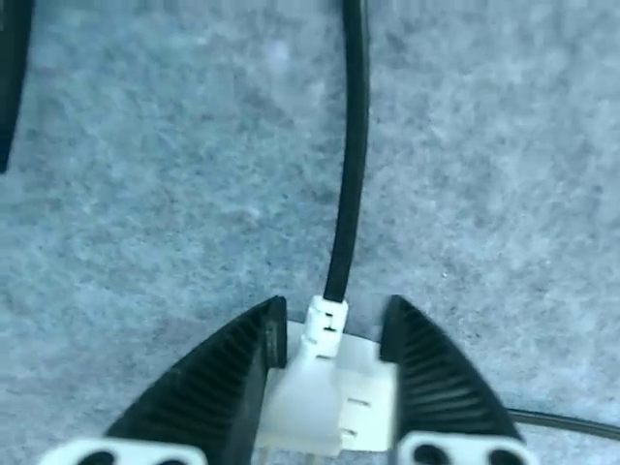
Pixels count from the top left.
Operator: Please estimate how far pixel (x=389, y=205) lies from pixel (x=32, y=277). [cm]
Robot: 10.2 centimeters
Operator: Which is the more faraway one, pixel (x=305, y=425) or pixel (x=41, y=361)?
Robot: pixel (x=41, y=361)
Operator: Which is the more distant of pixel (x=511, y=306) and pixel (x=492, y=147)?
Robot: pixel (x=511, y=306)
